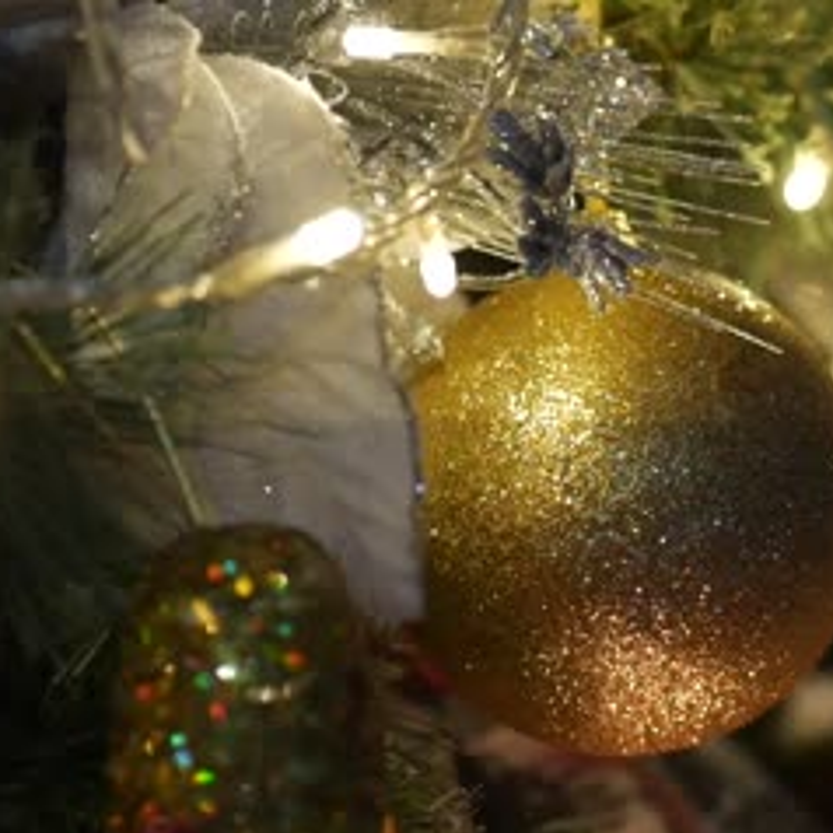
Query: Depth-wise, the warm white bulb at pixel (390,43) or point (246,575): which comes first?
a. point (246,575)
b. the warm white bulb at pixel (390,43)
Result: a. point (246,575)
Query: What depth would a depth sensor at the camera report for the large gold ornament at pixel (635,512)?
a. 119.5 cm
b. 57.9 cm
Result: b. 57.9 cm
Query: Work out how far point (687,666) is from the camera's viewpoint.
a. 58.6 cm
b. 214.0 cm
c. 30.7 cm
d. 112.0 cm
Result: a. 58.6 cm
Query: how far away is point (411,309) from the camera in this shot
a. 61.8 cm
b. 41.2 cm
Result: a. 61.8 cm
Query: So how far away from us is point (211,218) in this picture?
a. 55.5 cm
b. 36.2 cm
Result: a. 55.5 cm
